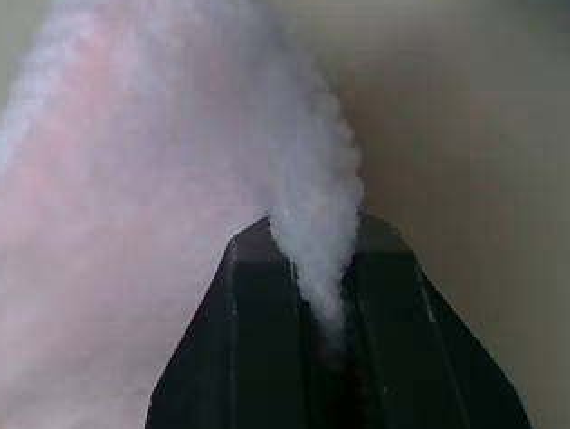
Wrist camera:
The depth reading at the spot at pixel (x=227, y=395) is 2.5 in.
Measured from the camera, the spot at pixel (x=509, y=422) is 2.5 in away.
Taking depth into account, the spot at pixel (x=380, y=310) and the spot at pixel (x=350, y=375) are 0.3 in apart.
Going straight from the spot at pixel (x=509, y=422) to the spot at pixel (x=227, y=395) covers 1.0 in.
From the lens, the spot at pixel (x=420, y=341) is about 2.7 in away.
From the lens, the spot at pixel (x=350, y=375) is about 2.7 in away.
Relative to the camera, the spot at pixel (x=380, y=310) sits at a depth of 2.7 in.
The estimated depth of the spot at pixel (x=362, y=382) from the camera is 2.6 in.
